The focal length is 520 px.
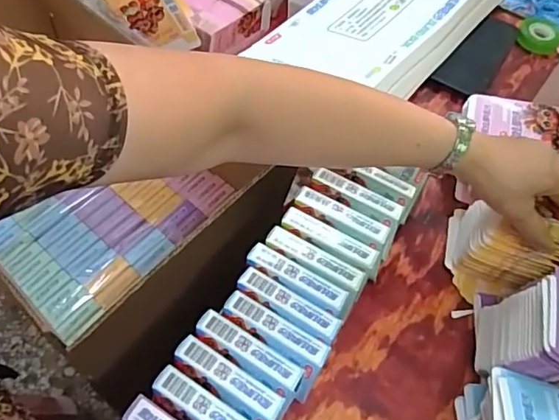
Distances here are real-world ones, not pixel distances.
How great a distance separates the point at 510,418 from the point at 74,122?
1.229 ft

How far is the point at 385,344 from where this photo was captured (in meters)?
0.511

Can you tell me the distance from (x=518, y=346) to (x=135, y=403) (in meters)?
0.304

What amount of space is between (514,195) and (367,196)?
13.2cm

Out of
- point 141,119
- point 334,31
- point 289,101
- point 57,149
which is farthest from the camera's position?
point 334,31

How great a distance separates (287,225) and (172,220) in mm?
364

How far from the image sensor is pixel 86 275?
0.765m

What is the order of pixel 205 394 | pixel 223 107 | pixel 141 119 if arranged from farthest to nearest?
pixel 205 394
pixel 223 107
pixel 141 119

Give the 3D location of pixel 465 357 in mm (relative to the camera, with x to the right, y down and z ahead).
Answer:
(172, 134, 509)

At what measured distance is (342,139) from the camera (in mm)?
384

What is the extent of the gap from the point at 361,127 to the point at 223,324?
0.195 meters

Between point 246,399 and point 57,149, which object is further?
point 246,399

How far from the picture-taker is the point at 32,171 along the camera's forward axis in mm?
240

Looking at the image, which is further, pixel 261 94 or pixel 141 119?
pixel 261 94

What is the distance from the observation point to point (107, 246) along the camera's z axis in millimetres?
789

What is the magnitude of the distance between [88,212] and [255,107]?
55.9 centimetres

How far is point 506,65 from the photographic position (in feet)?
2.287

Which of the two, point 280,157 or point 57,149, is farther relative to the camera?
point 280,157

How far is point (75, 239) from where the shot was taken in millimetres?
789

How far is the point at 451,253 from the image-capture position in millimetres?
555

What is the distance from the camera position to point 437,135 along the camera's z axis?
0.401m

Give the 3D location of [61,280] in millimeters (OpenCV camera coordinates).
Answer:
(-314, 99, 760)

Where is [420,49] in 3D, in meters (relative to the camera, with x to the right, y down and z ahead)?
(0.170, -0.194, 0.620)
